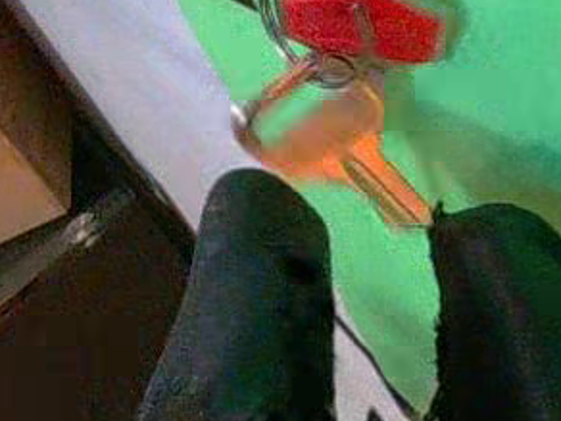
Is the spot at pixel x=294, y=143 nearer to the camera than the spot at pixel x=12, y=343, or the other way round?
The spot at pixel x=294, y=143
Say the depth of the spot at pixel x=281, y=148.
Around 4.5in
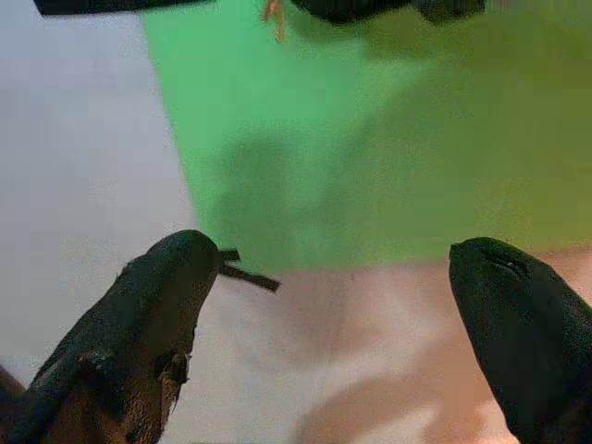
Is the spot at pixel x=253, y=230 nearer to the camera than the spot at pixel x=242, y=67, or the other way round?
The spot at pixel x=242, y=67
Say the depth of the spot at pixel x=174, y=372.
Around 3.0in
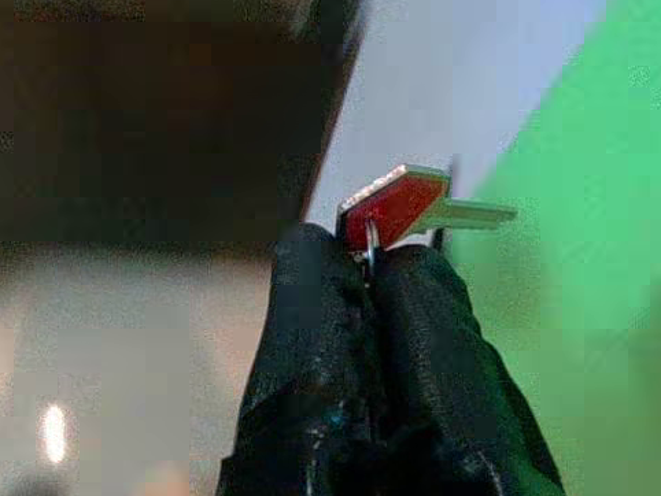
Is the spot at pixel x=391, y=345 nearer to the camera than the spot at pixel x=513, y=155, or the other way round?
The spot at pixel x=391, y=345
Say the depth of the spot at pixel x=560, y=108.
Around 8.7in
